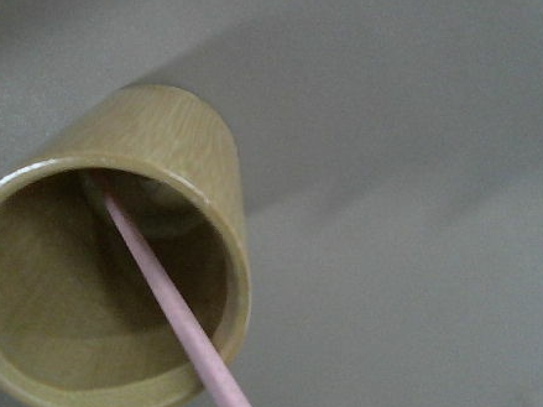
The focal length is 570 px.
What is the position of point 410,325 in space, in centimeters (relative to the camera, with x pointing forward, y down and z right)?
(31.3, 6.5, 7.4)

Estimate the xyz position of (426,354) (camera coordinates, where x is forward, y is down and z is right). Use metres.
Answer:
(0.320, 0.082, 0.084)

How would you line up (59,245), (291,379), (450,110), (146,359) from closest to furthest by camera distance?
(146,359) → (59,245) → (450,110) → (291,379)

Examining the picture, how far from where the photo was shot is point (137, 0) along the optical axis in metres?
0.25

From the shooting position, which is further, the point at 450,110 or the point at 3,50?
the point at 450,110

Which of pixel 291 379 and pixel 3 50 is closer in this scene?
pixel 3 50

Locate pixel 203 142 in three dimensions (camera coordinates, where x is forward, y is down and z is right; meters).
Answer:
(0.189, -0.020, -0.023)

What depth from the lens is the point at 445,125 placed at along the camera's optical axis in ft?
0.92

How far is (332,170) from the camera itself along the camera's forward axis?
0.28 metres

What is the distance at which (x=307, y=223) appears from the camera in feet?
0.95

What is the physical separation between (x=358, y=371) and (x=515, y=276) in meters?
0.10

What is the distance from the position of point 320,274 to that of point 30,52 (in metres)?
0.18

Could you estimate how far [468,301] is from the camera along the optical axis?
12.26 inches

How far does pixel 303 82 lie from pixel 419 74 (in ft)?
0.18

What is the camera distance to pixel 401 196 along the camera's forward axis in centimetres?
29.0

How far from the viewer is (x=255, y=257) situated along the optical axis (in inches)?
11.56

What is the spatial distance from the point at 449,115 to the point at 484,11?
0.05 metres

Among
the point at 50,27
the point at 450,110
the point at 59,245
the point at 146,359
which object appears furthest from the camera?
the point at 450,110

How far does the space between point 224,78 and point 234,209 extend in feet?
0.38

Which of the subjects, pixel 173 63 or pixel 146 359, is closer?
pixel 146 359

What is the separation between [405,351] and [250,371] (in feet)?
0.28

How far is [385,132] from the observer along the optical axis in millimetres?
279

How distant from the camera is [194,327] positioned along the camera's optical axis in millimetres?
160
